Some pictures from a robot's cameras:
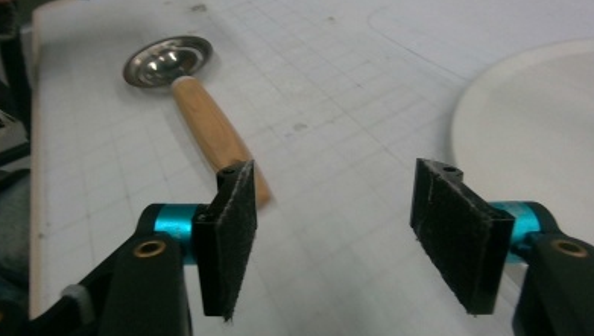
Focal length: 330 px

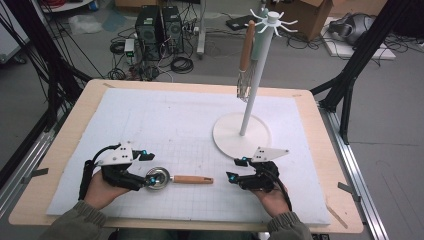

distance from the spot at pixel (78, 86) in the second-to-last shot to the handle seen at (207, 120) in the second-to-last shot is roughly 17.0 centimetres
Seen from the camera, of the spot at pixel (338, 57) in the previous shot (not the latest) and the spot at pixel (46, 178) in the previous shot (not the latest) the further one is the spot at pixel (338, 57) in the previous shot (not the latest).
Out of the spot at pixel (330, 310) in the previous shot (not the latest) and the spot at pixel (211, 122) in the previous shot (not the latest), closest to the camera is the spot at pixel (330, 310) in the previous shot (not the latest).
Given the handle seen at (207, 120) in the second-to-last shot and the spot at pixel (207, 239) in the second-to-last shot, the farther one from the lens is the handle seen at (207, 120) in the second-to-last shot.
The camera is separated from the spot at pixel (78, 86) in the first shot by 29.3 centimetres.
